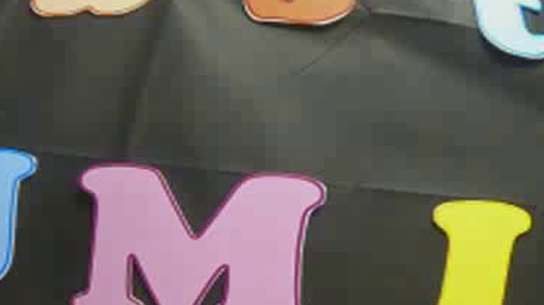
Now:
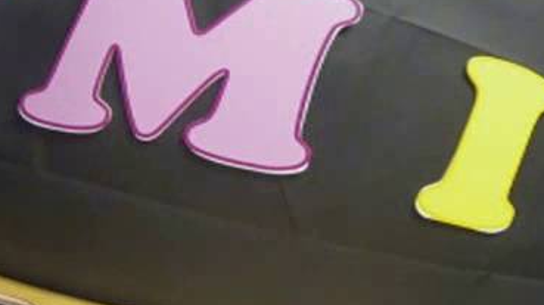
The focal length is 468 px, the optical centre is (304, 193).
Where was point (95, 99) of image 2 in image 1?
[129, 298]
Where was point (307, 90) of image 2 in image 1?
[296, 270]
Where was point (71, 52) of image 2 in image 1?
[98, 262]
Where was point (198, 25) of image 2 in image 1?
[192, 230]
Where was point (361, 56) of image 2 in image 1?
[336, 229]
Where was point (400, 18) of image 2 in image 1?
[362, 186]
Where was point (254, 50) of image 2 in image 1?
[244, 246]
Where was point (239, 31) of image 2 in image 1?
[227, 231]
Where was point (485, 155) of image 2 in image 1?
[470, 286]
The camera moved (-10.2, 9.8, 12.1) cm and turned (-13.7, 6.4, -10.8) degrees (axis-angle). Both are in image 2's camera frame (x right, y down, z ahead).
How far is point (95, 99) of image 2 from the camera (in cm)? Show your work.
Match in image 1: (129, 298)
Lens distortion: too large to triangulate
Depth by eye ~ 53.9 cm
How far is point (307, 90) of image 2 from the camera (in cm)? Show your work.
Match in image 1: (296, 270)
Lens distortion: too large to triangulate
Depth by eye ~ 59.0 cm
